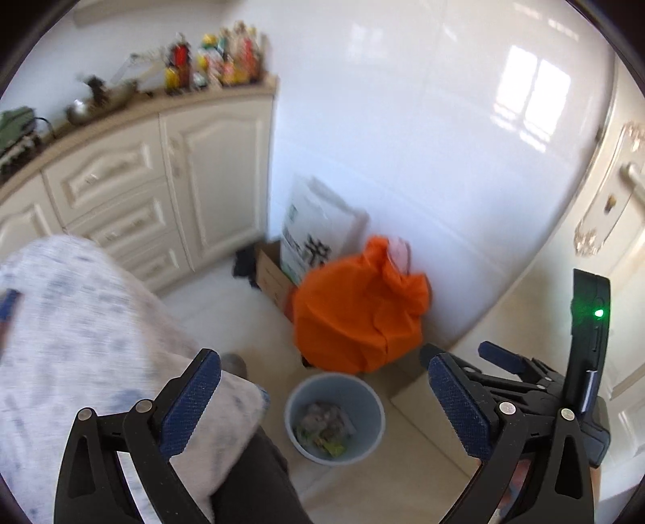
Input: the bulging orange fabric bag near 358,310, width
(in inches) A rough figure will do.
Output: Maybe 15 in.
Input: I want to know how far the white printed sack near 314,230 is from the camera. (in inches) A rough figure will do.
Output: Somewhere near 28 in.
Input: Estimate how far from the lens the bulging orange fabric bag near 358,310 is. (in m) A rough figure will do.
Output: That's 0.64 m.
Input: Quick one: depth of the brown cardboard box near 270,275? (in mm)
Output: The depth is 935 mm.
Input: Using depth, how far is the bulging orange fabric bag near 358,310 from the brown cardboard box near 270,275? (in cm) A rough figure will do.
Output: Roughly 43 cm in a straight line.
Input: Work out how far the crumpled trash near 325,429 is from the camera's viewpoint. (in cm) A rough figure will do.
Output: The camera is 69 cm from the crumpled trash near 325,429.
